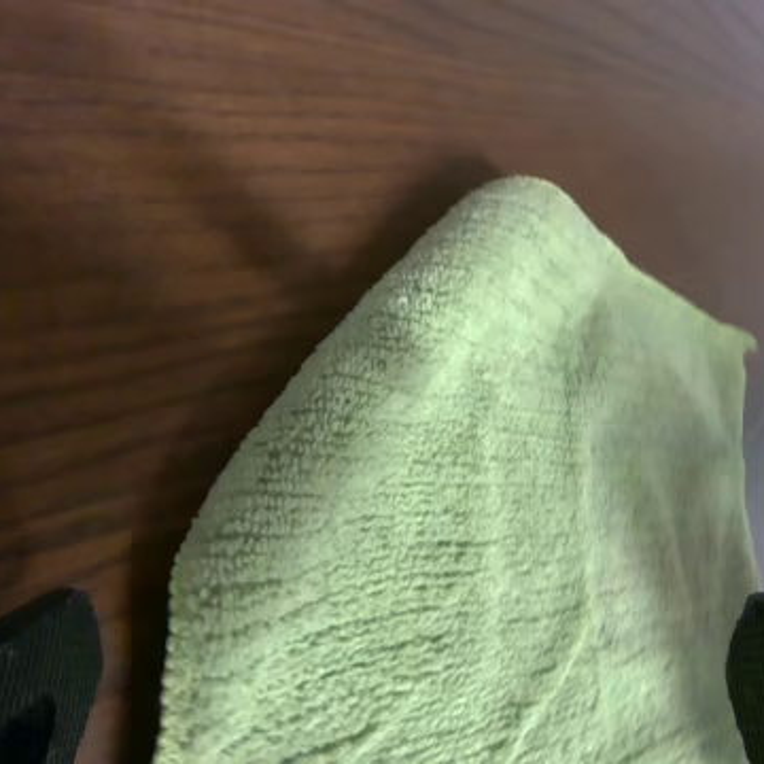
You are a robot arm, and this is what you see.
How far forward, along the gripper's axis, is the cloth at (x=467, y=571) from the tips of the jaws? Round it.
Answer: 0.06m
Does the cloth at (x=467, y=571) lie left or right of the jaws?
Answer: Right
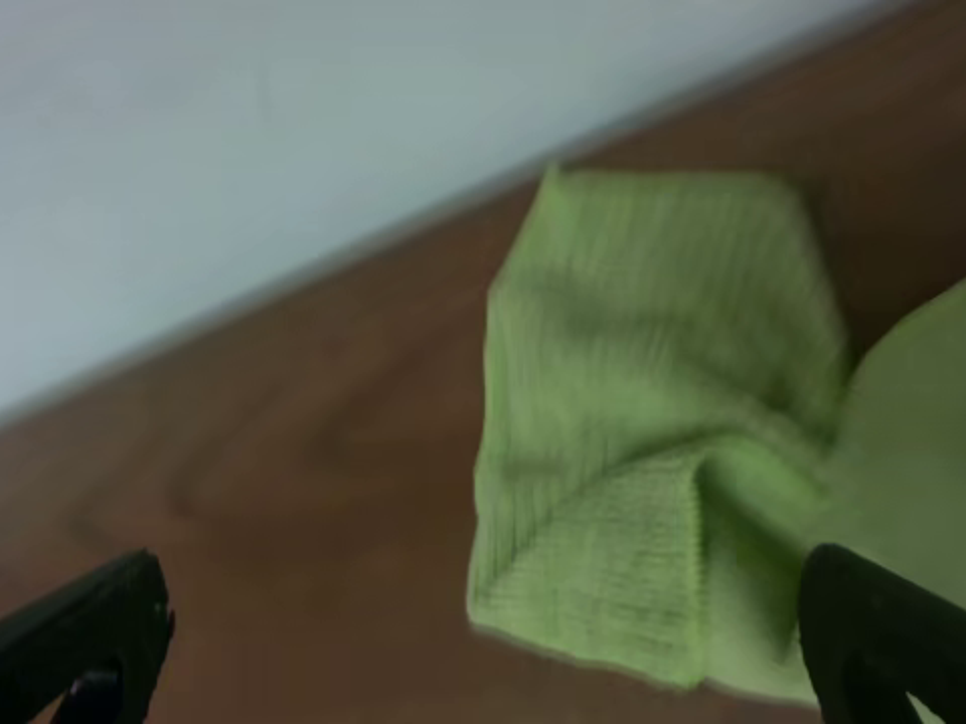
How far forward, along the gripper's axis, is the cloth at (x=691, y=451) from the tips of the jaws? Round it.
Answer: 0.12m
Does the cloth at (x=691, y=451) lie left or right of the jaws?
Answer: Right
